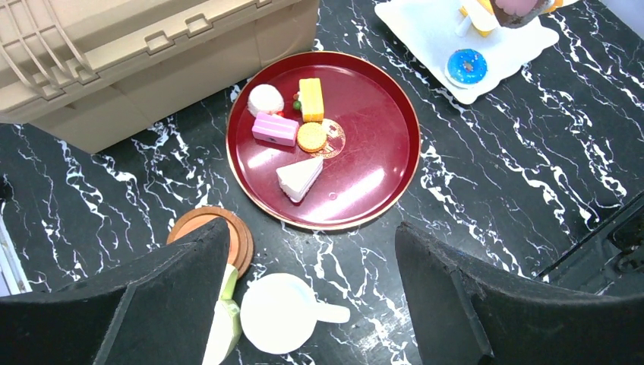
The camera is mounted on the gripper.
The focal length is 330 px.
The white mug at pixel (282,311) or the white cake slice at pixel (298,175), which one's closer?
the white mug

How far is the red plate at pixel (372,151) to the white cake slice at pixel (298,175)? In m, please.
about 0.136 metres

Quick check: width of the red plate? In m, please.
about 0.301 metres

